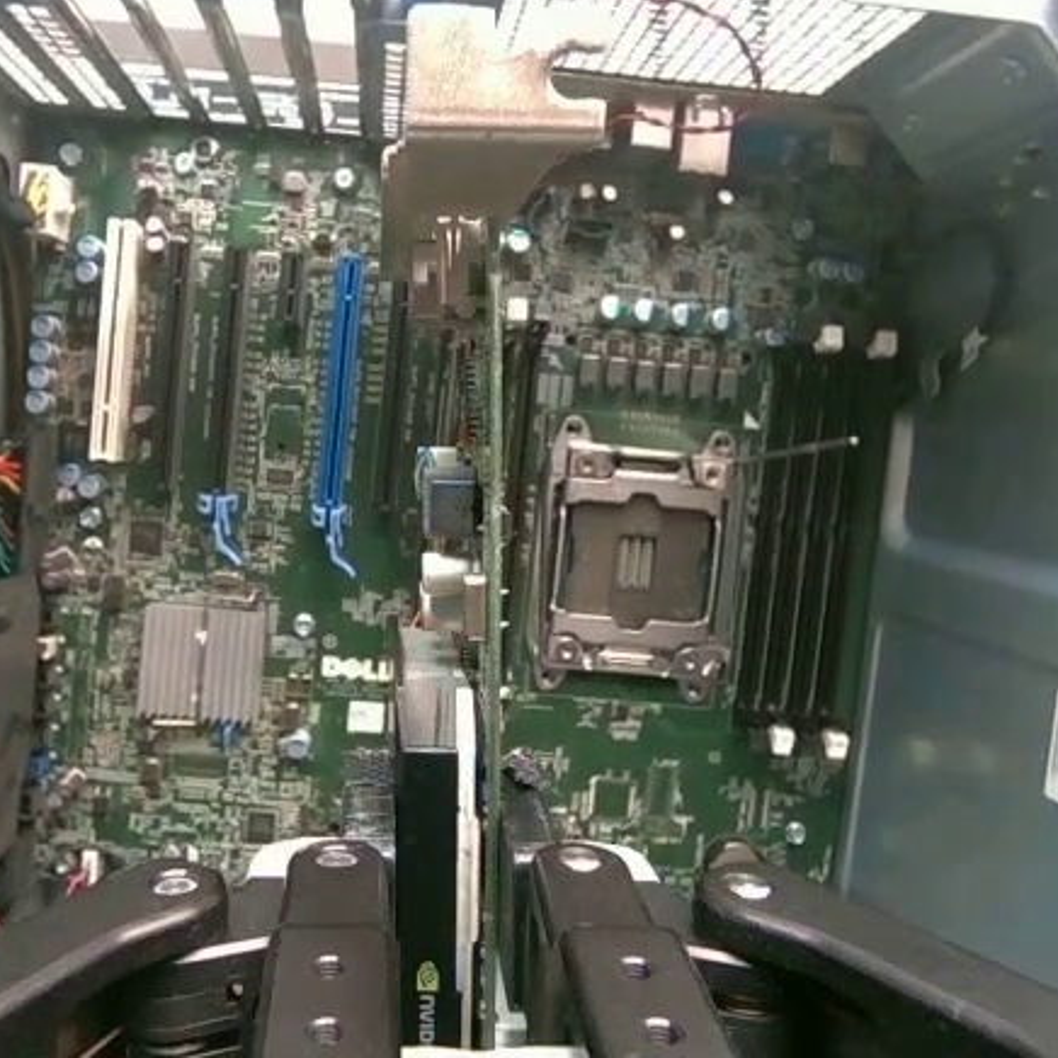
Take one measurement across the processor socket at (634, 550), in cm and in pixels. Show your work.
Physical span ~ 8.3 cm
Edge pixels: (630, 673), (638, 450)
Span in pixels = sqrt((638 - 630)**2 + (673 - 450)**2) = 223 px
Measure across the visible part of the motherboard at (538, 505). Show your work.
Physical span ~ 30.5 cm
Edge pixels: (54, 498), (874, 511)
Span in pixels = sqrt((874 - 54)**2 + (511 - 498)**2) = 820 px
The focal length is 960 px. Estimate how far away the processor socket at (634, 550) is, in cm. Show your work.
Depth = focal length * physical span / span in pixels = 960 * 8.3 / 223 = 35.7 cm
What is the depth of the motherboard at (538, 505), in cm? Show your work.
Depth = focal length * physical span / span in pixels = 960 * 30.5 / 820 = 35.7 cm
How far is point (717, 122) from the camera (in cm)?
32.1
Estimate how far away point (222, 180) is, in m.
0.35
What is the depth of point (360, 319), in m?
0.35
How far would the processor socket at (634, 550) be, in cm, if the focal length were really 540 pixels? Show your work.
Depth = focal length * physical span / span in pixels = 540 * 8.3 / 223 = 20.1 cm
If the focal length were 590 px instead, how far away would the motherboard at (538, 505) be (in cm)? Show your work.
Depth = focal length * physical span / span in pixels = 590 * 30.5 / 820 = 21.9 cm
